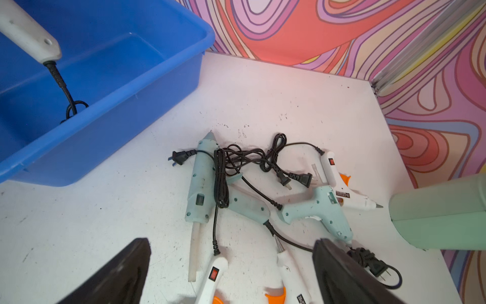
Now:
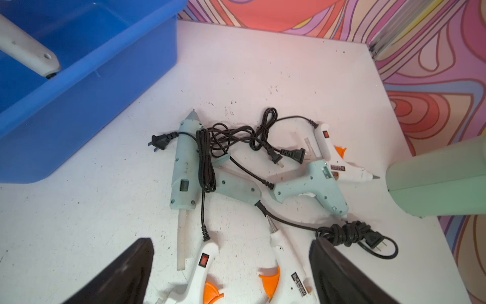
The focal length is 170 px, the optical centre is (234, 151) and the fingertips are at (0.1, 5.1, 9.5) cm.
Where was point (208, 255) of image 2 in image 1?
[218, 270]
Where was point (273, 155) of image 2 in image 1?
[282, 177]
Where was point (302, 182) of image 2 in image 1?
[309, 205]
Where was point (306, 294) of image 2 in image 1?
out of view
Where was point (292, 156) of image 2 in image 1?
[299, 180]
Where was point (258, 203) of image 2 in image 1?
[266, 222]
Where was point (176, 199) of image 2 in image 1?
[192, 212]
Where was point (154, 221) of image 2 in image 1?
[168, 231]
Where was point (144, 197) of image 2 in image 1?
[161, 208]
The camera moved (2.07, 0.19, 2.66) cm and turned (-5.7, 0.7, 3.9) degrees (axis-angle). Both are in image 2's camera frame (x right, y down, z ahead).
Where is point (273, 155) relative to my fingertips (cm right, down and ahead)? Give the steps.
Same point in image 1: (282, 177)
Lens distortion: small
With the camera's turn undone = (282, 177) rotated by (5.7, -0.7, -3.9) degrees = (280, 157)
Parallax in x = 280 − 273 = 7 px, too small to triangulate
Estimated depth ≈ 32.0 cm
Right of the camera ≈ 7.2 cm
Down from the camera ≈ 0.6 cm
Offset = (right, down, depth) − fingertips = (7.2, 0.6, 32.0) − (0.1, 5.1, 9.5) = (7.1, -4.5, 22.5) cm
Between the fingers? no
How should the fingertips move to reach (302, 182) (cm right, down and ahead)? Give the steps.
Same point in image 1: (309, 205)
Lens distortion: small
With the camera's turn undone = (309, 205) rotated by (5.7, -0.7, -3.9) degrees = (308, 182)
Parallax in x = 308 − 302 = 6 px, too small to triangulate
Estimated depth ≈ 29.8 cm
Right of the camera ≈ 12.0 cm
Down from the camera ≈ 5.0 cm
Offset = (right, down, depth) − fingertips = (12.0, 5.0, 29.8) − (0.1, 5.1, 9.5) = (11.9, -0.1, 20.3) cm
Between the fingers? no
